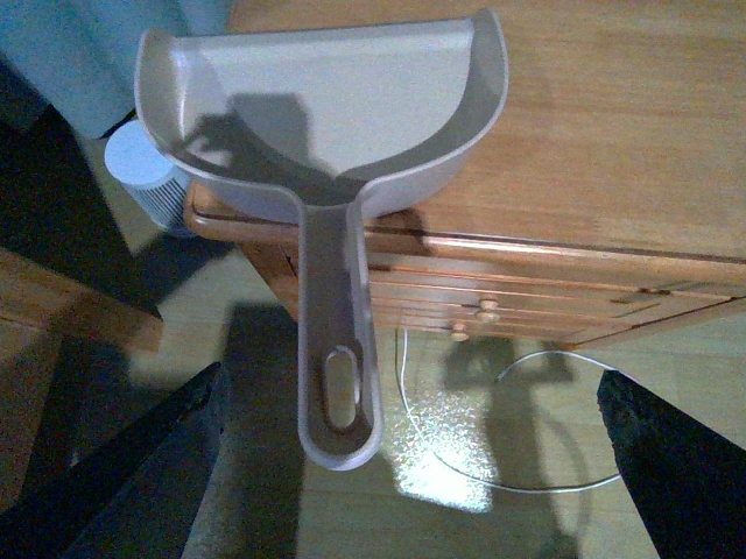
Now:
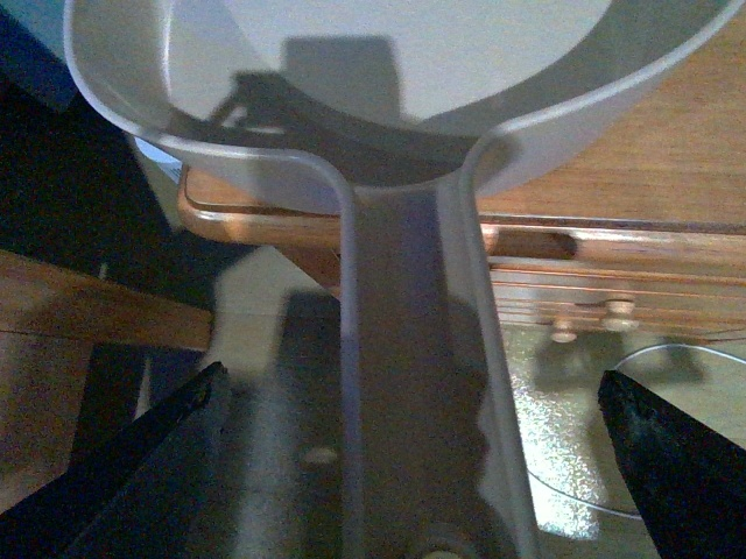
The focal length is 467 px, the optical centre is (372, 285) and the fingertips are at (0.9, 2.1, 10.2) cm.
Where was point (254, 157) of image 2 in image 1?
[249, 186]
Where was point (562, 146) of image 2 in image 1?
[411, 191]
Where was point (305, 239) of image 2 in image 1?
[269, 239]
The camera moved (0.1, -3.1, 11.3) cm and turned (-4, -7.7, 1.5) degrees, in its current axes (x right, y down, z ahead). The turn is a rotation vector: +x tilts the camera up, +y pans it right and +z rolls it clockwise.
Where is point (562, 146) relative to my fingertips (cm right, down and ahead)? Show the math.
In image 1: (411, 191)
Lens distortion: small
Without the rotation = (411, 191) rotated by (4, 7.7, -1.5) degrees = (474, 152)
Shift in x = 474 - 562 = -88 px
Pixels from centre = 474 - 372 = 102 px
Depth = (focal length * move right - pixels from centre * move ahead) / shift = (467 * 0.1 - 102 * 11.3) / (-88) = (46.7 - 1152.6) / (-88) = -1105.9 / (-88) = 12.6 cm
Right of the camera = (x - centre x) * depth / focal length = (562 - 372) * 12.6 / 467 = 5.1 cm
Down from the camera = (y - centre y) * depth / focal length = (146 - 285) * 12.6 / 467 = -3.8 cm
Offset = (right, down, depth) - fingertips = (5.1, -3.8, 12.6) - (0.9, 2.1, 10.2) = (4.2, -5.9, 2.4) cm
Between the fingers? no
